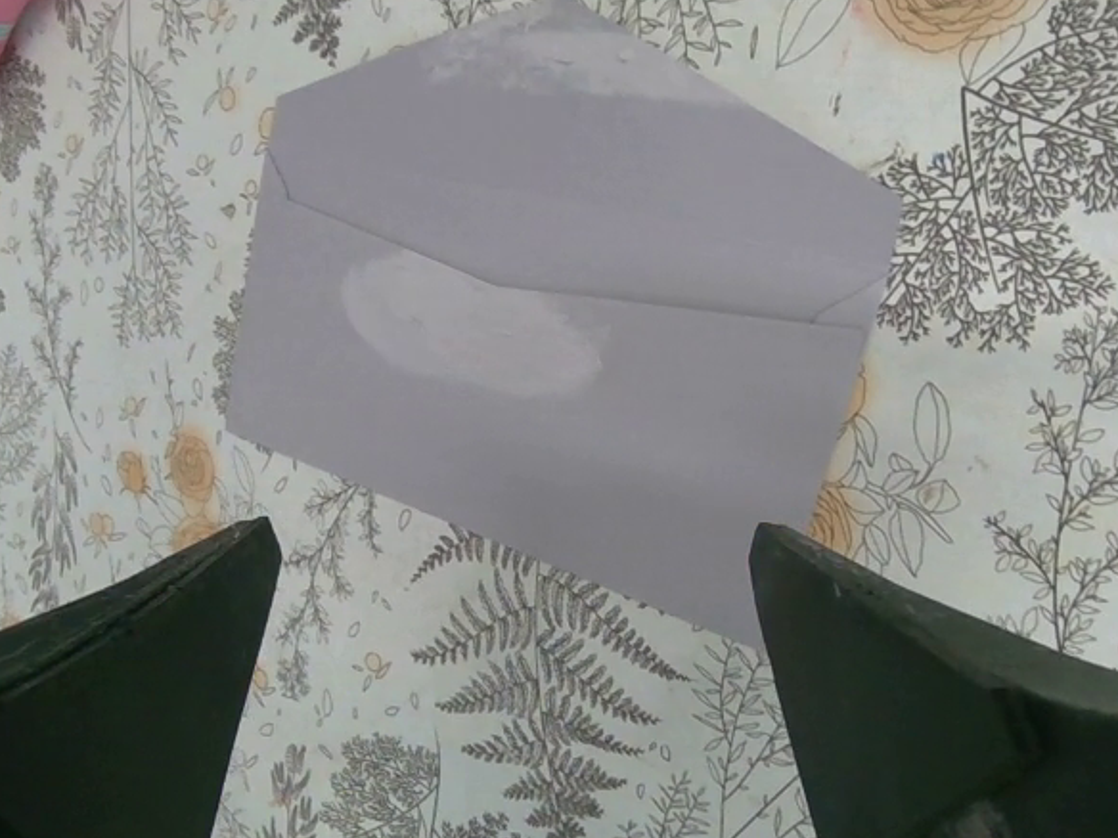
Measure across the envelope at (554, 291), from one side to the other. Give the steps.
Real size: about 15.9 cm
Opposite edges: (458, 524), (655, 48)
Size in pixels = sqrt((655 - 458)^2 + (524 - 48)^2) = 515 px
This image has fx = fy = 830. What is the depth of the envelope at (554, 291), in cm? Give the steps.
Depth = focal length * real size / size in pixels = 830 * 15.9 / 515 = 25.6 cm
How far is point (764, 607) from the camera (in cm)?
14.4
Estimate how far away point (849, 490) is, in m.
0.220
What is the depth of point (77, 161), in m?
0.356
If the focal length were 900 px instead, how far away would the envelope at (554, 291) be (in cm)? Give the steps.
Depth = focal length * real size / size in pixels = 900 * 15.9 / 515 = 27.8 cm
